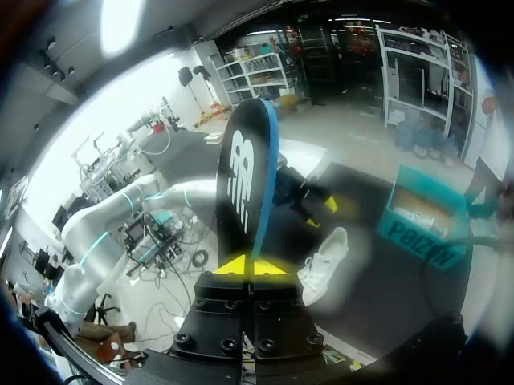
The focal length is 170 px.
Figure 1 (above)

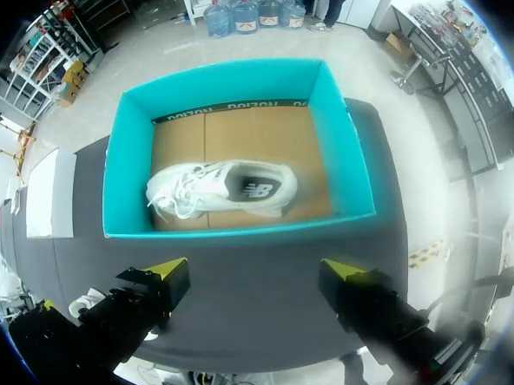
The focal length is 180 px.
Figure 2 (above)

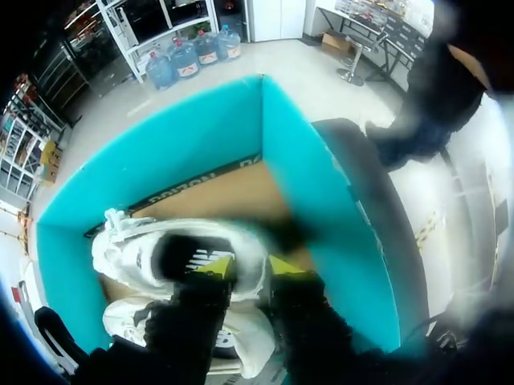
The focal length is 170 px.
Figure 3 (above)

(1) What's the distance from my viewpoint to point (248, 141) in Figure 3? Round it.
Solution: 0.2 m
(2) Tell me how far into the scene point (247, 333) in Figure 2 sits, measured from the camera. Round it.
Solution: 0.3 m
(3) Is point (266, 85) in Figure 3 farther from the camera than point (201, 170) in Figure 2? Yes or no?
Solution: No
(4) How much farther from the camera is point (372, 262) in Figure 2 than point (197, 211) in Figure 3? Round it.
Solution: 0.1 m
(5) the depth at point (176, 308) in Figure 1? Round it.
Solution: 1.3 m
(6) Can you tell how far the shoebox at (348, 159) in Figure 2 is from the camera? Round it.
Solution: 0.3 m
